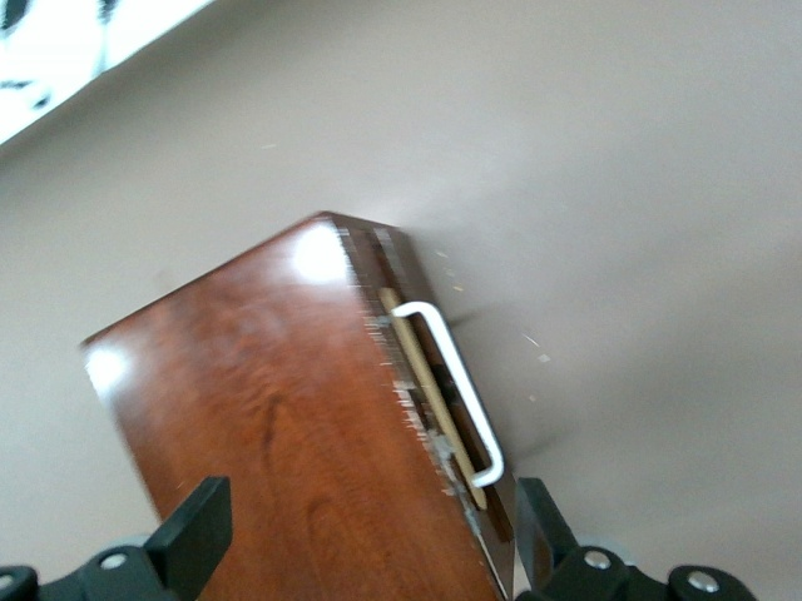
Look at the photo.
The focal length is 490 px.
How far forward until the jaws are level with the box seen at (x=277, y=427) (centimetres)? roughly 21.8 cm
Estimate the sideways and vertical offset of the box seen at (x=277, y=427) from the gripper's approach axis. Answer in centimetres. left: 9.1 cm, down: 5.4 cm
